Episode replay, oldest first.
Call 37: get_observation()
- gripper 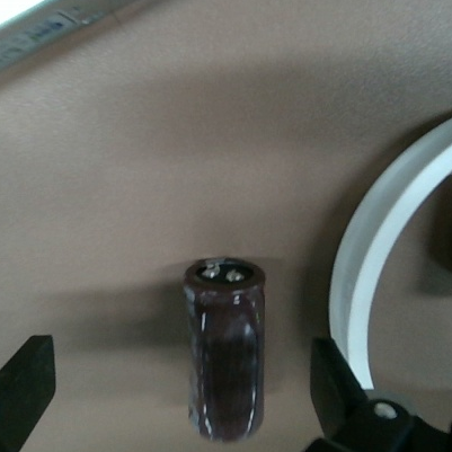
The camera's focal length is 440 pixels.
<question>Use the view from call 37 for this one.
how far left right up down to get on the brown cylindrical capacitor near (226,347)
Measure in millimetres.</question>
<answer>right: 16, up: 11</answer>
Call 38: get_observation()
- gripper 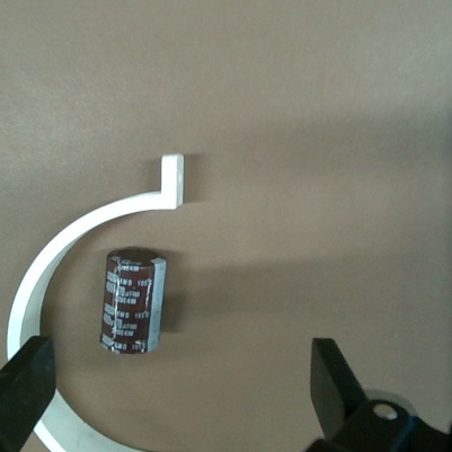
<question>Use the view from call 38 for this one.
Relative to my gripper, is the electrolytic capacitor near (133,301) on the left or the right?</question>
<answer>left</answer>
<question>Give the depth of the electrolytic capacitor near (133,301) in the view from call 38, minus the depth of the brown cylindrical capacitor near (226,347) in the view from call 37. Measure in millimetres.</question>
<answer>55</answer>
